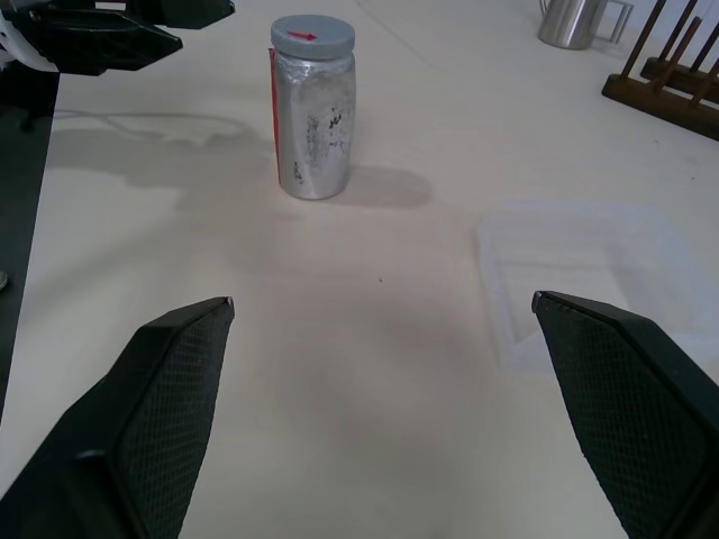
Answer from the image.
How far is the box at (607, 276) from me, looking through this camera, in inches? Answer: 10.9in.
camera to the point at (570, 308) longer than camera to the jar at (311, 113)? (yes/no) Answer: No.
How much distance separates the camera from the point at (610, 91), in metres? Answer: 0.472m.
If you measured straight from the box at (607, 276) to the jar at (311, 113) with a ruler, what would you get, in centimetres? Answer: 20.8cm.
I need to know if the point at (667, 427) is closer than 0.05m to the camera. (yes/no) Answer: No.
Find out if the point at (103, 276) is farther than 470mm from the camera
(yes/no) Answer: No.
